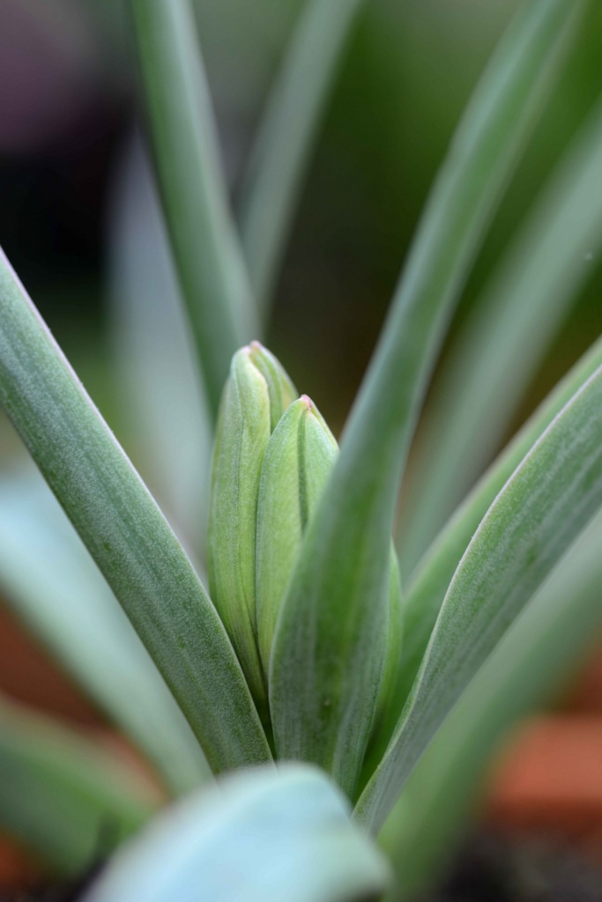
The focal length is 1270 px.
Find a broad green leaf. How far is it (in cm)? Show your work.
Pixel: (154, 354)
Opposite edges: (129, 145), (190, 550)
Apparent size = √((190 - 129)² + (550 - 145)²) = 410 px
Actual size ≈ 4.2 cm
Distance from the camera = focal length · actual size / apparent size = 1270 · 4.2 / 410 = 13.0 cm
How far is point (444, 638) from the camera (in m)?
0.08
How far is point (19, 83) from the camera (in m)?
0.18
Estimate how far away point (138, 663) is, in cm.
11.2
